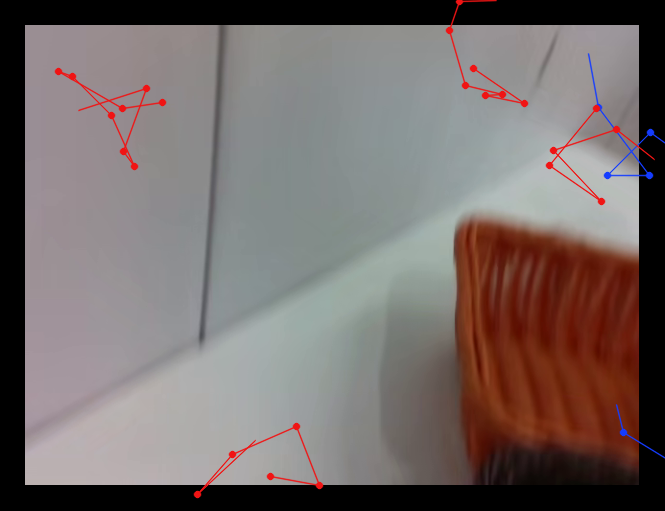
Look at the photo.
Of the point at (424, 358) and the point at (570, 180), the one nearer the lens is the point at (424, 358).
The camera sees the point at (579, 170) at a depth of 83 cm.
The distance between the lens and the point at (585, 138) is 88 cm.
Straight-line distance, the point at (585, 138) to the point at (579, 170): 8 cm.
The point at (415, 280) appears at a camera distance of 56 cm.
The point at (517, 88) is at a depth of 60 cm.
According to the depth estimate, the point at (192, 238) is 36 cm from the camera.
